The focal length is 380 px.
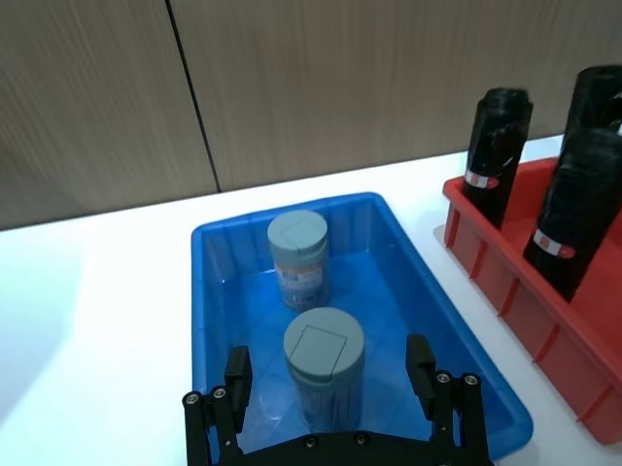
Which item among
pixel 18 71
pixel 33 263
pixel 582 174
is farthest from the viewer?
pixel 33 263

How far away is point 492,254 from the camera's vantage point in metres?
0.320

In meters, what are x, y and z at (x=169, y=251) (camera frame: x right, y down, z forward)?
(-0.158, 0.027, 0.421)

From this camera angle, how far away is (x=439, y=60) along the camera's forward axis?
1.517ft

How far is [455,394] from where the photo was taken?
154 mm

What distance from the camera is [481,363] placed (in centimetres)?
22.0

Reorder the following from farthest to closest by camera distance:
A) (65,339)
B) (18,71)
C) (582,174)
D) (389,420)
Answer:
(18,71) > (65,339) > (389,420) > (582,174)

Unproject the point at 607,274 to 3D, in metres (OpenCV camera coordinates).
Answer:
(0.275, 0.043, 0.353)

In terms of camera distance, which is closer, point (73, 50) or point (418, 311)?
point (418, 311)

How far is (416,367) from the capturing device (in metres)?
0.164

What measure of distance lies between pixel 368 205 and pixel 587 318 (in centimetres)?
20.8

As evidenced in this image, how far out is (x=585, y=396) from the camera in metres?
0.248

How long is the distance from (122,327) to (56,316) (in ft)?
0.236

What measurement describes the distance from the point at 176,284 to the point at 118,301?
5.6cm

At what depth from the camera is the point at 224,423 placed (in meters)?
0.146

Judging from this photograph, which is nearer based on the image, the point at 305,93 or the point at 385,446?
the point at 385,446

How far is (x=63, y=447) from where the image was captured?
0.878ft

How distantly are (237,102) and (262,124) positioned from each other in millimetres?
40

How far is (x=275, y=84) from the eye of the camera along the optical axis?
0.436 meters

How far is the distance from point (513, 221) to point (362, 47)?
0.257 metres

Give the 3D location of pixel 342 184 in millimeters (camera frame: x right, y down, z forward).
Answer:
(39, -57, 507)

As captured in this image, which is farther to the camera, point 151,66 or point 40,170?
point 40,170

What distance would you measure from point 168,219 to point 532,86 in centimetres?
50.9
